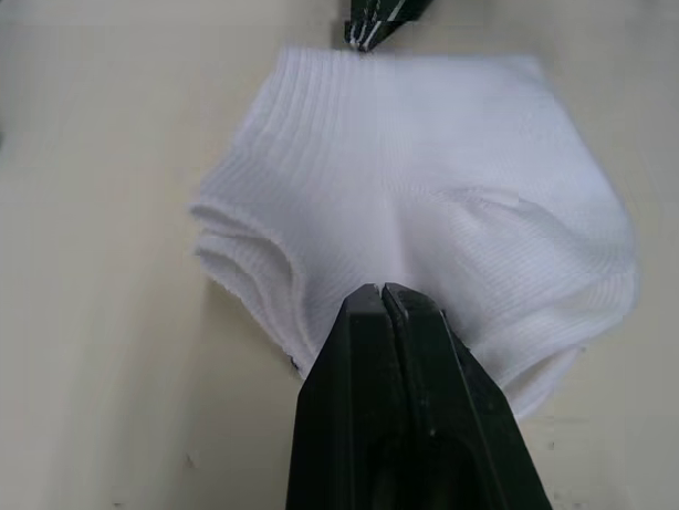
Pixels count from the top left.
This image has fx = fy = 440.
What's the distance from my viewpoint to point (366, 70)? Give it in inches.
5.2 inches.

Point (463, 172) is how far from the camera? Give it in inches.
4.3 inches.

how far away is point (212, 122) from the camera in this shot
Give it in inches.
5.0 inches.

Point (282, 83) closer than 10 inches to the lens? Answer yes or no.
Yes.

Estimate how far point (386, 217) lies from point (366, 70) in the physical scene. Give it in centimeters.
5.5 centimeters.

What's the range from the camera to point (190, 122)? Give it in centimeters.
13.1 centimeters.

